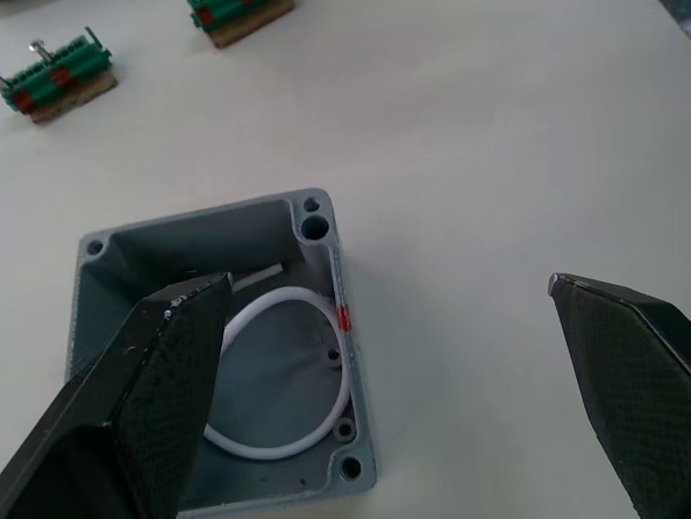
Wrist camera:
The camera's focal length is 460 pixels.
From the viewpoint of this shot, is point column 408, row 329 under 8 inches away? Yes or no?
Yes
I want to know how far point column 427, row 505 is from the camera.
Approximately 4.8 inches
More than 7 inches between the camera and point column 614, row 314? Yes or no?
No
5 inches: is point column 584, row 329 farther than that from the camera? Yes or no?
No
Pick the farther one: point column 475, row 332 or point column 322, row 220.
Point column 475, row 332
